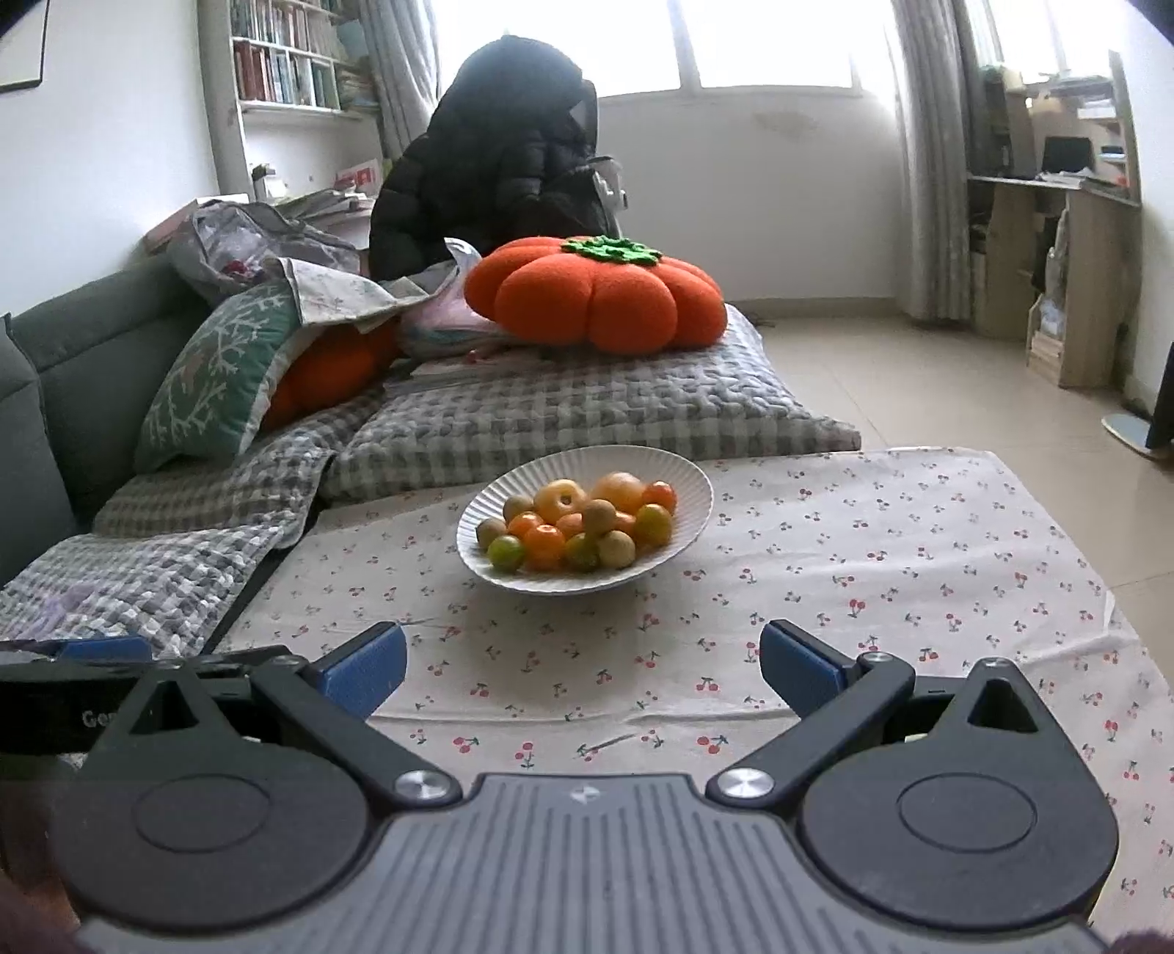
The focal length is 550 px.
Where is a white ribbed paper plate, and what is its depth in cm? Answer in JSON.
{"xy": [585, 465], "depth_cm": 53.1}
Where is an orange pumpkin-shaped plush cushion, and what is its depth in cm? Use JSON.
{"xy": [621, 296], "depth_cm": 63.1}
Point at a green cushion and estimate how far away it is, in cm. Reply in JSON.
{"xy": [210, 405], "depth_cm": 60.4}
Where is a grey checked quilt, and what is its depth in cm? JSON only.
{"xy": [715, 402], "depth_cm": 56.6}
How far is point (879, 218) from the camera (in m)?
1.968
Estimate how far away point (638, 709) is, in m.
0.319
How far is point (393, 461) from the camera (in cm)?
60.8
